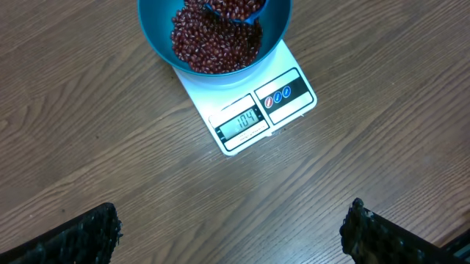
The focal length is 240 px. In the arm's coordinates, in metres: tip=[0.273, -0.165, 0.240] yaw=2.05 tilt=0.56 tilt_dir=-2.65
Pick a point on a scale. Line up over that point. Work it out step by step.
Scale: pixel (205, 99)
Spot straight below the gripper: (235, 174)
Error right in the picture ≈ -0.043 m
Error up in the picture ≈ 0.104 m
Picture right, in the arm's axes = (cos(yaw), sin(yaw)) = (cos(2.05), sin(2.05)) = (-0.461, 0.887)
Picture up, in the arm's axes = (-sin(yaw), cos(yaw)) = (-0.887, -0.461)
Move = error right × picture right + error up × picture up = -0.043 × (-0.461, 0.887) + 0.104 × (-0.887, -0.461) = (-0.072, -0.086) m
Goal = tip + move = (0.273, -0.165) + (-0.072, -0.086) = (0.201, -0.251) m
Length of the move = √((-0.072)² + (-0.086)²) = 0.112 m
Lined up to begin with (within 0.02 m)? 0.112 ≥ 0.02, so no
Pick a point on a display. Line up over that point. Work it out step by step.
Display: pixel (240, 122)
Spot straight below the gripper: (235, 174)
Error right in the picture ≈ 0.006 m
Error up in the picture ≈ 0.072 m
Picture right, in the arm's axes = (cos(yaw), sin(yaw)) = (cos(2.05), sin(2.05)) = (-0.461, 0.887)
Picture up, in the arm's axes = (-sin(yaw), cos(yaw)) = (-0.887, -0.461)
Move = error right × picture right + error up × picture up = 0.006 × (-0.461, 0.887) + 0.072 × (-0.887, -0.461) = (-0.067, -0.028) m
Goal = tip + move = (0.273, -0.165) + (-0.067, -0.028) = (0.206, -0.193) m
Length of the move = √((-0.067)² + (-0.028)²) = 0.073 m
Lined up to begin with (within 0.02 m)? 0.073 ≥ 0.02, so no
